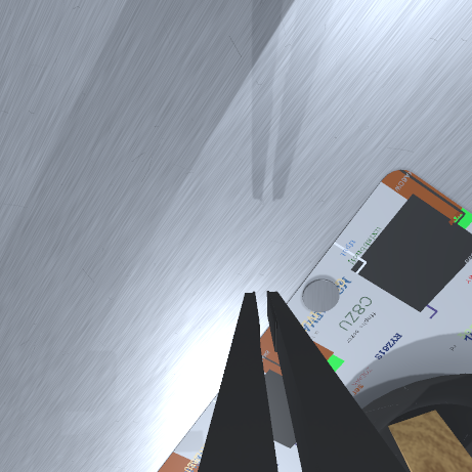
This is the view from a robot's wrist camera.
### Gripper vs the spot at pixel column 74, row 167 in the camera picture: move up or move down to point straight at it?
Up, in the camera frame.

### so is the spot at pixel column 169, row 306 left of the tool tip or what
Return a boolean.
true

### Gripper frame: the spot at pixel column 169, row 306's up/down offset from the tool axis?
Offset is 24 millimeters down.

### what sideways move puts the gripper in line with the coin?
Roughly 43 millimeters right.

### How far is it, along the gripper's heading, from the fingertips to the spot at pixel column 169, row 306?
37 millimeters along the approach axis.

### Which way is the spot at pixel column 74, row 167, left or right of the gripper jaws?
Left, judging by the image.

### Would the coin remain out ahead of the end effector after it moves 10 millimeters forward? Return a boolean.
true

